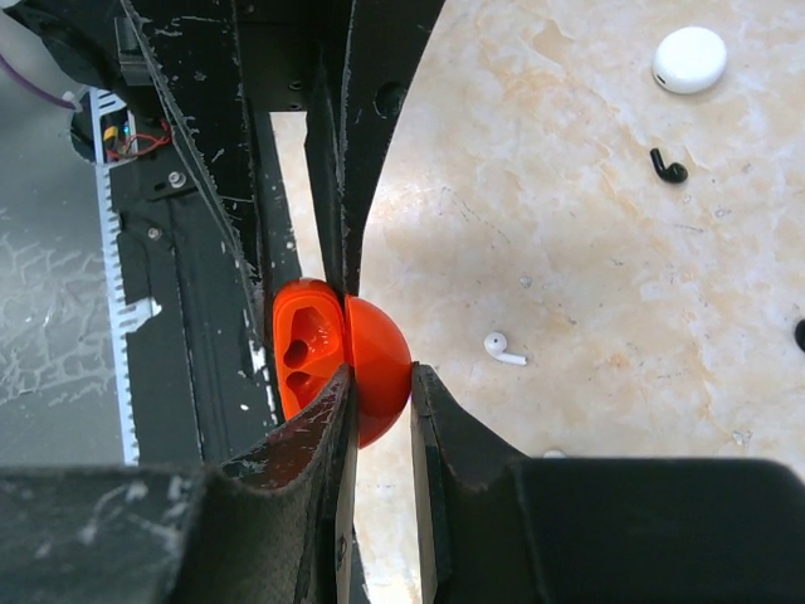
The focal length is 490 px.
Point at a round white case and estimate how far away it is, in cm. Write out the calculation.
Location: (689, 59)
Edges: (689, 27), (689, 93)
Size in the image = 93 − 27 = 66 px
Real size ≈ 4.9 cm
Depth = focal length × real size ÷ size in the image = 490 × 4.9 ÷ 66 = 36.4 cm
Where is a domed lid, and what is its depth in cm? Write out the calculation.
Location: (381, 365)
Edges: (376, 307), (388, 430)
Size in the image = √((388 − 376)² + (430 − 307)²) = 124 px
Real size ≈ 3.5 cm
Depth = focal length × real size ÷ size in the image = 490 × 3.5 ÷ 124 = 13.8 cm
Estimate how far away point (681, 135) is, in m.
0.362
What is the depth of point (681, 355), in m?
0.332
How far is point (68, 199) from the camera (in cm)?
44.2
